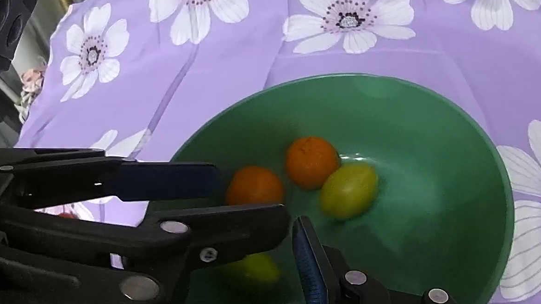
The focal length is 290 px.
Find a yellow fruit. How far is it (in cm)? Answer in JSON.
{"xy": [351, 189], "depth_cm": 18.3}
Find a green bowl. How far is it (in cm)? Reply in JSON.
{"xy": [438, 225], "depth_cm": 15.9}
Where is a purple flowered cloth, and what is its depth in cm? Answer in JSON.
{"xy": [471, 3], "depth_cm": 33.9}
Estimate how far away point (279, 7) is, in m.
0.47
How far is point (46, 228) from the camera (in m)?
0.06
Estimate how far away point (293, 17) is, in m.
0.47
